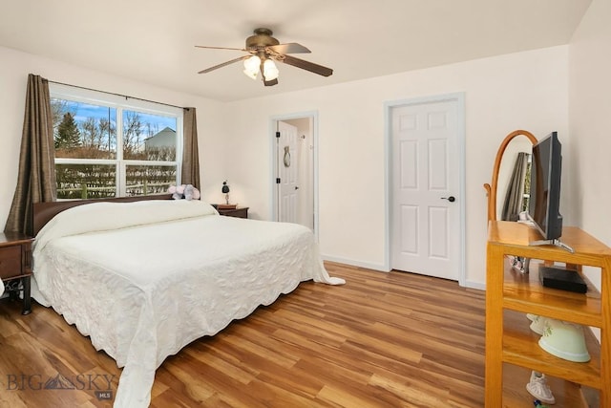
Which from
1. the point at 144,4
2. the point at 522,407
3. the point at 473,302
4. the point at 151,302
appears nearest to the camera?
the point at 522,407

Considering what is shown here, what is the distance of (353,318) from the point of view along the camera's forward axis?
254 centimetres

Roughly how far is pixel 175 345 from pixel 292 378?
2.53 ft

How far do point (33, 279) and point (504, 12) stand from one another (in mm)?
4434

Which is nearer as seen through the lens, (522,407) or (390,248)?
(522,407)

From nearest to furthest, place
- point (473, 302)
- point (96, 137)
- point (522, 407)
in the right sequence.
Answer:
point (522, 407) < point (473, 302) < point (96, 137)

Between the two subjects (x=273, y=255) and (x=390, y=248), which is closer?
(x=273, y=255)

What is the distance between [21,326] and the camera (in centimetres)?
235

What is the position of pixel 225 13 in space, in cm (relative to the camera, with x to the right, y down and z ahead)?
(-58, -137, 222)

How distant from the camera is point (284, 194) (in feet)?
16.5

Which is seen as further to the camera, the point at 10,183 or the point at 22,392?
the point at 10,183

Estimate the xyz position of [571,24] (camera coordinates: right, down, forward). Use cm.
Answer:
(206, -139, 238)

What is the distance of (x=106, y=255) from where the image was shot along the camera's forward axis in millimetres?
2109

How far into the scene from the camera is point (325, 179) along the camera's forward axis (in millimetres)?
4172

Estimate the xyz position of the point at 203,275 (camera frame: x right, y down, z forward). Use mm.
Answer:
(-687, 484, 2070)

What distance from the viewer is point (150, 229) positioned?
301 cm

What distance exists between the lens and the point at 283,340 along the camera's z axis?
221 centimetres

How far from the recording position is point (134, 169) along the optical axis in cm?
402

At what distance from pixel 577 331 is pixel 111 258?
103 inches

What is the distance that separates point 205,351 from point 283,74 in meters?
2.96

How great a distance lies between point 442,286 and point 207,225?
2.61m

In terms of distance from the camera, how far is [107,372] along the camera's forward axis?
1.83 metres

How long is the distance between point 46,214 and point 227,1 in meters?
2.68
